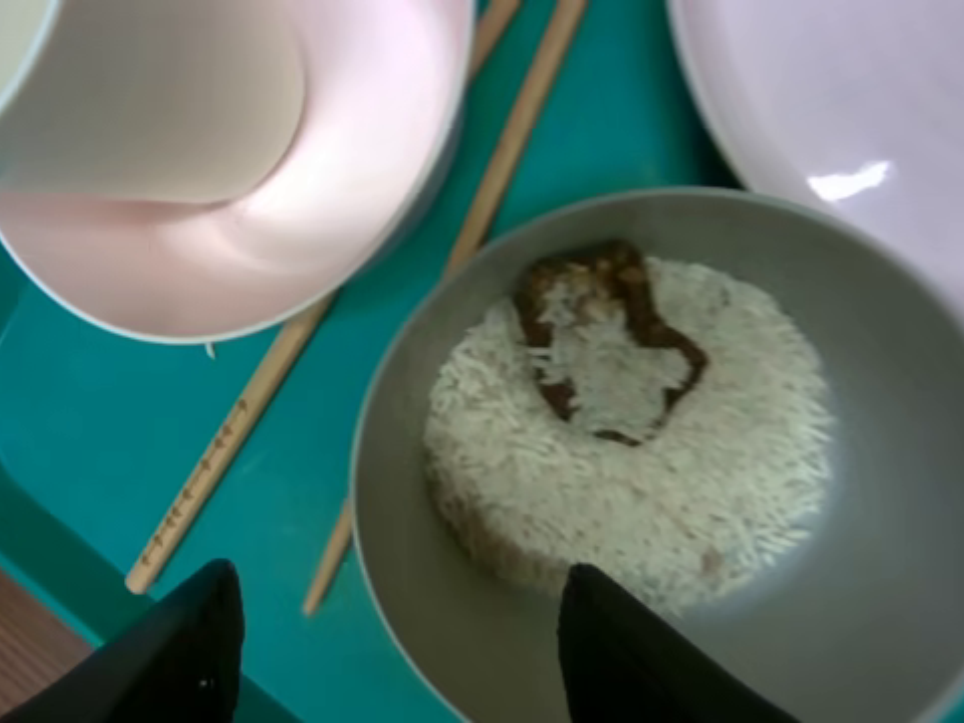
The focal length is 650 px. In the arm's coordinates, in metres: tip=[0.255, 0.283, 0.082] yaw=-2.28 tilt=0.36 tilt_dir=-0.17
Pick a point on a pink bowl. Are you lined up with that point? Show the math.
Pink bowl: pixel (173, 272)
Spot straight below the gripper: (451, 467)
Gap right in the picture ≈ -0.067 m
Gap up in the picture ≈ 0.047 m
Picture right, in the arm's axes = (cos(yaw), sin(yaw)) = (cos(-2.28), sin(-2.28)) = (-0.651, -0.759)
Picture up, in the arm's axes = (-sin(yaw), cos(yaw)) = (0.759, -0.651)
Move = gap right · picture right + gap up · picture up = -0.067 · (-0.651, -0.759) + 0.047 · (0.759, -0.651) = (0.079, 0.020) m
Goal = tip + move = (0.255, 0.283) + (0.079, 0.020) = (0.334, 0.303) m
Length of the move = √(0.079² + 0.020²) = 0.081 m
Lined up (within 0.02 m)? 0.081 ≥ 0.02, so no
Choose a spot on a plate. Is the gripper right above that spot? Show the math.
Plate: pixel (874, 99)
Spot straight below the gripper: (451, 467)
Gap right in the picture ≈ 0.092 m
Gap up in the picture ≈ 0.087 m
Picture right, in the arm's axes = (cos(yaw), sin(yaw)) = (cos(-2.28), sin(-2.28)) = (-0.651, -0.759)
Picture up, in the arm's axes = (-sin(yaw), cos(yaw)) = (0.759, -0.651)
Move = gap right · picture right + gap up · picture up = 0.092 · (-0.651, -0.759) + 0.087 · (0.759, -0.651) = (0.006, -0.126) m
Goal = tip + move = (0.255, 0.283) + (0.006, -0.126) = (0.261, 0.157) m
Length of the move = √(0.006² + (-0.126)²) = 0.126 m
Lined up (within 0.02 m)? 0.126 ≥ 0.02, so no
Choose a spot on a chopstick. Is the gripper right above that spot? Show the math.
Chopstick: pixel (535, 81)
Spot straight below the gripper: (451, 467)
Gap right in the picture ≈ 0.017 m
Gap up in the picture ≈ 0.094 m
Picture right, in the arm's axes = (cos(yaw), sin(yaw)) = (cos(-2.28), sin(-2.28)) = (-0.651, -0.759)
Picture up, in the arm's axes = (-sin(yaw), cos(yaw)) = (0.759, -0.651)
Move = gap right · picture right + gap up · picture up = 0.017 · (-0.651, -0.759) + 0.094 · (0.759, -0.651) = (0.060, -0.074) m
Goal = tip + move = (0.255, 0.283) + (0.060, -0.074) = (0.315, 0.209) m
Length of the move = √(0.060² + (-0.074)²) = 0.095 m
Lined up (within 0.02 m)? 0.095 ≥ 0.02, so no
